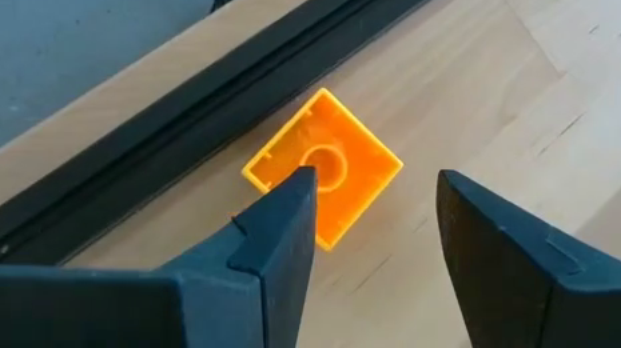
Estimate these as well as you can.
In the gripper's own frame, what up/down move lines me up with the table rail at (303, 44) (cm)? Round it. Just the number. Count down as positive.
-3
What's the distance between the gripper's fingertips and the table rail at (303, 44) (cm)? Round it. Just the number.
5
